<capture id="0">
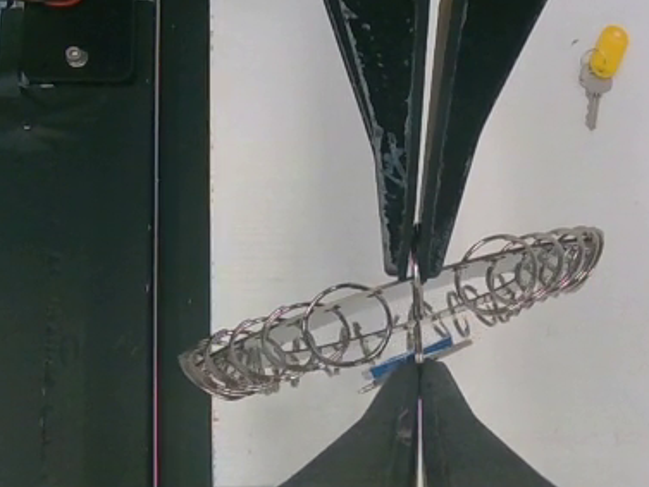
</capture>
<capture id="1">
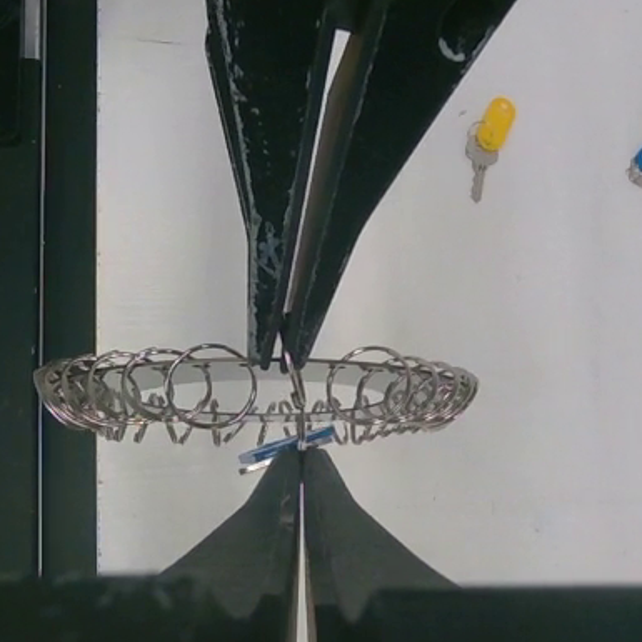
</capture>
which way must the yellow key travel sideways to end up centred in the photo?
left
